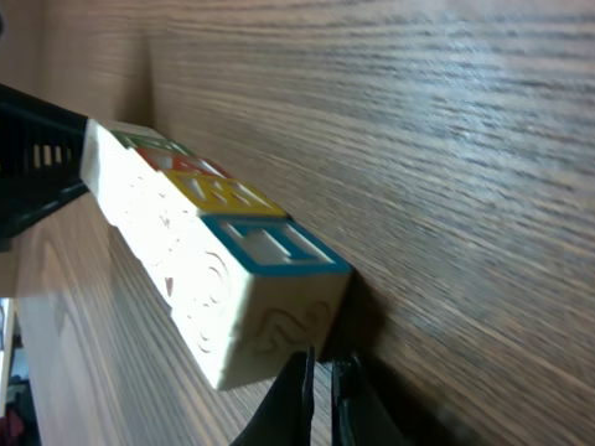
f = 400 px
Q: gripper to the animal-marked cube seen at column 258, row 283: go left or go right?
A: Left
